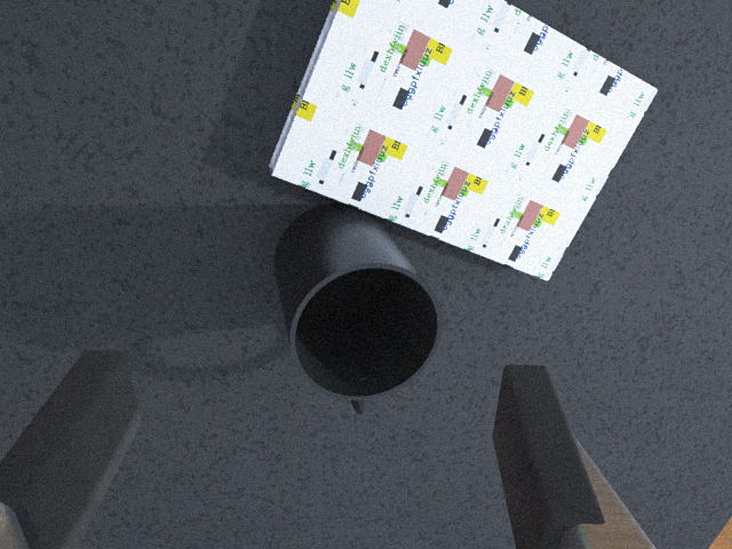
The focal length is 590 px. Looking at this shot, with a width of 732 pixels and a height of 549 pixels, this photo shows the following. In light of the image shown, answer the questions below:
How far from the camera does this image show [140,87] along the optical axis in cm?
35.6

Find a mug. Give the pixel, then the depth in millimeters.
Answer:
(357,310), 443 millimeters

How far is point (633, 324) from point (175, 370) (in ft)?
1.259

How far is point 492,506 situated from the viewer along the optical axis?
1.868 ft

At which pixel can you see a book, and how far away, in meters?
(460, 124), 0.381 meters

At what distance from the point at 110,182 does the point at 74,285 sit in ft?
0.251

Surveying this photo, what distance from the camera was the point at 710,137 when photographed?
1.505 feet

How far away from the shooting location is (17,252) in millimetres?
379

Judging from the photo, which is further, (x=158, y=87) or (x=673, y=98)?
(x=673, y=98)

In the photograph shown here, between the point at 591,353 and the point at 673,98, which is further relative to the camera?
the point at 591,353

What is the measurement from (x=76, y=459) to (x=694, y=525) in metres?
0.742

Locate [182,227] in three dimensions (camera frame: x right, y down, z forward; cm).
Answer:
(-12.3, -3.2, 39.6)

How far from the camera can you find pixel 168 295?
16.26 inches

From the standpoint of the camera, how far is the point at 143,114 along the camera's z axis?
0.363 meters

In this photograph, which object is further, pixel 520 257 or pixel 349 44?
pixel 520 257

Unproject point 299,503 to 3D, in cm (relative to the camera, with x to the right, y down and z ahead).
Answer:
(-5.8, 20.0, 51.5)

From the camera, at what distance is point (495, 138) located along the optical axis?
0.390m

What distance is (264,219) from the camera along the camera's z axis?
1.332ft

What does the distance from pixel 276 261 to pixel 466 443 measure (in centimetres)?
25.3
